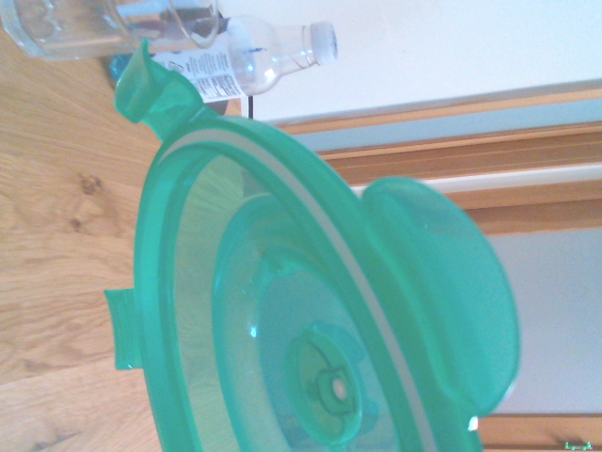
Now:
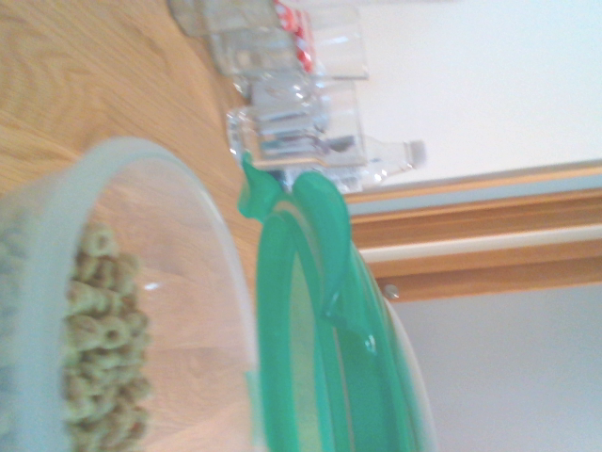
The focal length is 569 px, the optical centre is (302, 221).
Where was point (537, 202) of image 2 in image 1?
[579, 129]
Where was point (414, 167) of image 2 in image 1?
[316, 61]
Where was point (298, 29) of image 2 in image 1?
out of view
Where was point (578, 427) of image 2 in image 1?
out of view
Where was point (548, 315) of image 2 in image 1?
[588, 260]
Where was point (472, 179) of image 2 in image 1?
[477, 95]
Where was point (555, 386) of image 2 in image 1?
[590, 338]
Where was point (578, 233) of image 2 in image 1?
out of view
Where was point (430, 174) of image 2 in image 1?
[422, 89]
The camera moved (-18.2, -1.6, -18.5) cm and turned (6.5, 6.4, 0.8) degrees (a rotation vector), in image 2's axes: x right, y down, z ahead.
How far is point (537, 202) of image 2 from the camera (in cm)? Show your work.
In image 1: (579, 129)
Lens distortion: small
With the camera's turn undone = (579, 129) rotated by (-6.5, -6.4, -0.8) degrees = (501, 194)
Disparity in x = 501 - 537 = -36 px
Pixels from centre = 501 - 302 = 199 px
Depth = (focal length * move right - pixels from centre * move ahead) / disparity = (569 * (-18.2) - 199 * (-18.5)) / (-36) = (-10355.8 - (-3681.5)) / (-36) = -6674.3 / (-36) = 185.4 cm
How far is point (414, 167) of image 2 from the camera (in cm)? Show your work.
In image 1: (316, 61)
Lens distortion: small
With the camera's turn undone = (316, 61) rotated by (-6.5, -6.4, -0.8) degrees = (251, 129)
Disparity in x = 251 - 414 = -163 px
Pixels from centre = 251 - 302 = -51 px
Depth = (focal length * move right - pixels from centre * move ahead) / disparity = (569 * (-18.2) - (-51) * (-18.5)) / (-163) = (-10355.8 - 943.5) / (-163) = -11299.3 / (-163) = 69.3 cm
